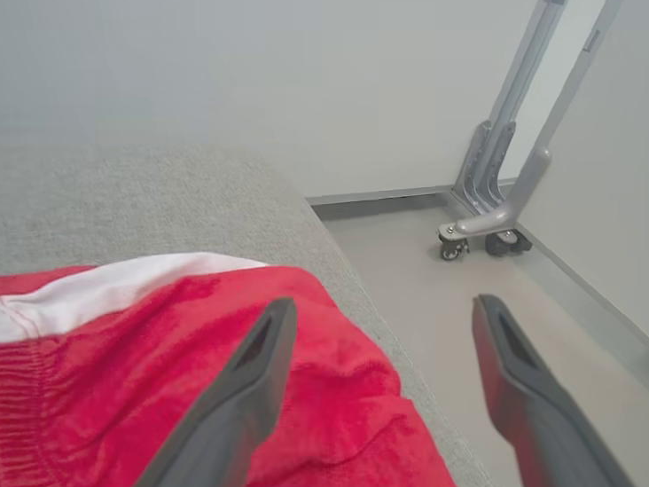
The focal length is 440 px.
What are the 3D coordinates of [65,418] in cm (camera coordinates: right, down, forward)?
(-7.5, 5.1, 13.2)

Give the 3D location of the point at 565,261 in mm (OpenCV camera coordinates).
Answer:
(464, 33, 800)

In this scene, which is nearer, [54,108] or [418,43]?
[54,108]

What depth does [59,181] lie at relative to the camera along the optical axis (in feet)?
0.986

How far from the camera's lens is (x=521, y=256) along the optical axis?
3.166ft

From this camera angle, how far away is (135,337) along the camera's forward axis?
0.504 feet

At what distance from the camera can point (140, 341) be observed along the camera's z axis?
15.3 centimetres

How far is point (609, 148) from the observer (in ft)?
2.266

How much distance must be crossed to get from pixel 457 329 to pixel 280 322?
0.724 metres

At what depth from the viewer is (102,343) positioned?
0.144 m

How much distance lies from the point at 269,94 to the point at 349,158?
205 mm

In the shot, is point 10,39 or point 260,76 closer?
point 10,39

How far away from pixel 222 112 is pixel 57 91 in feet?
0.677

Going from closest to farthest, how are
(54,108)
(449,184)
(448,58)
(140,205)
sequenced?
(140,205)
(54,108)
(448,58)
(449,184)

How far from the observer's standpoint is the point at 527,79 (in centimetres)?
86.4

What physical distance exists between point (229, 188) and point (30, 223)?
0.403ft

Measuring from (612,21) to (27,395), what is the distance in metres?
0.850

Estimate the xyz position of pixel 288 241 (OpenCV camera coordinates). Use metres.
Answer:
(-0.024, -0.001, 0.302)

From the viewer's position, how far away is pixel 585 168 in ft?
2.413

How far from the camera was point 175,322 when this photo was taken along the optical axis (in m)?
0.158

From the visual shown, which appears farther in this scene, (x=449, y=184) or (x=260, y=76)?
(x=449, y=184)

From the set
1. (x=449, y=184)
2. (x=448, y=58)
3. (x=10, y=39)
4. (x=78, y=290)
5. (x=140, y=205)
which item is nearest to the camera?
(x=78, y=290)

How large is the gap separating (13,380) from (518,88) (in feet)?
3.143
